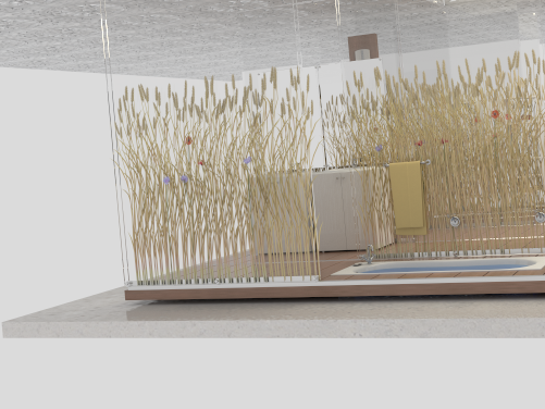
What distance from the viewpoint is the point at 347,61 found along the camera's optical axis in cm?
869

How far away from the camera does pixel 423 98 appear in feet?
27.7

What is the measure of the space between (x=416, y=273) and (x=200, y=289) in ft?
5.93

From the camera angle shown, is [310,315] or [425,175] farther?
[425,175]

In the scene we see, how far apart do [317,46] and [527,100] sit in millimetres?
2777

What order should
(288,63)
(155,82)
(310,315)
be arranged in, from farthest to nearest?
1. (155,82)
2. (288,63)
3. (310,315)

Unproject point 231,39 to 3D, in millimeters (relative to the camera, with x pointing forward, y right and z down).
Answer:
(7777, -335, -1337)

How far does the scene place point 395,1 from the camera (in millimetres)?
8454

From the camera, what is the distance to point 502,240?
8256 mm

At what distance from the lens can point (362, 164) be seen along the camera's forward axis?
872cm

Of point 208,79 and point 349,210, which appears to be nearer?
point 208,79

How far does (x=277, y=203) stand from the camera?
7.73 meters

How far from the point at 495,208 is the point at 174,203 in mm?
2738

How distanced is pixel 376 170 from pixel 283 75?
154cm

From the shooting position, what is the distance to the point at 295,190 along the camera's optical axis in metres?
7.66

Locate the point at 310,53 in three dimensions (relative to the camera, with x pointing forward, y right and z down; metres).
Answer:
(10.17, 0.40, -1.60)

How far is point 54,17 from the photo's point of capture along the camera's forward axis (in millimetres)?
10989

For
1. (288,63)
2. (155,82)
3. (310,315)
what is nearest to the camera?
(310,315)

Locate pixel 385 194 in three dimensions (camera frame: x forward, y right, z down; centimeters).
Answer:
(866, 102, -9)

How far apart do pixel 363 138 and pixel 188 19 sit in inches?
76.6

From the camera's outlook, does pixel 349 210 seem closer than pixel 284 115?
No

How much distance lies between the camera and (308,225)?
25.1ft

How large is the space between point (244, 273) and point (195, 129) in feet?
4.10
